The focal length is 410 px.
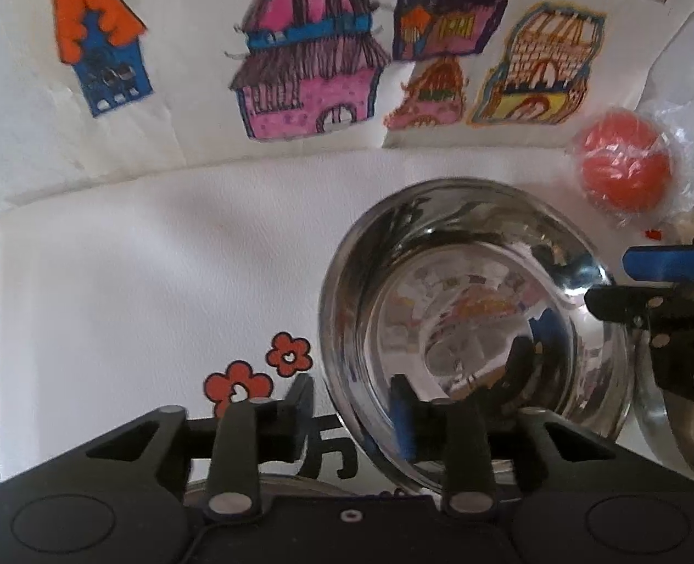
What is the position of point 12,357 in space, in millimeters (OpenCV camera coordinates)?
(-185, 41, 168)

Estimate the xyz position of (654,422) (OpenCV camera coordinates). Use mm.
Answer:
(156, 71, 156)

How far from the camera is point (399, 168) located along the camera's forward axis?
0.791 ft

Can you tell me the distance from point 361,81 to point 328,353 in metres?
0.140

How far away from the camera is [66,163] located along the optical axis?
192 millimetres

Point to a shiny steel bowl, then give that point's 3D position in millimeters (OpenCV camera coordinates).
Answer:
(474, 336), at (63, 27, 194)

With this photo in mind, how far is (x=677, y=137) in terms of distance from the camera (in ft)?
0.670

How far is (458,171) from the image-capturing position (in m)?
0.245

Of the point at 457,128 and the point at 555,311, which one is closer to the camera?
the point at 555,311

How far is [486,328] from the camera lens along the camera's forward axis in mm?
197

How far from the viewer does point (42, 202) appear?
203 millimetres

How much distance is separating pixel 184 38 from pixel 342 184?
0.120 meters

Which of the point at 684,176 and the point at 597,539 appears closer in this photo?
the point at 597,539

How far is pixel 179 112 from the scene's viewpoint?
0.189 meters

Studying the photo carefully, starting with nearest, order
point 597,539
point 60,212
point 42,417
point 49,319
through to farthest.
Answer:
point 597,539 < point 42,417 < point 49,319 < point 60,212

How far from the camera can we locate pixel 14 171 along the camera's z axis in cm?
18.0

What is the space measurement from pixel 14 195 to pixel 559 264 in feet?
1.096

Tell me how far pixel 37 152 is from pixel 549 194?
323 mm
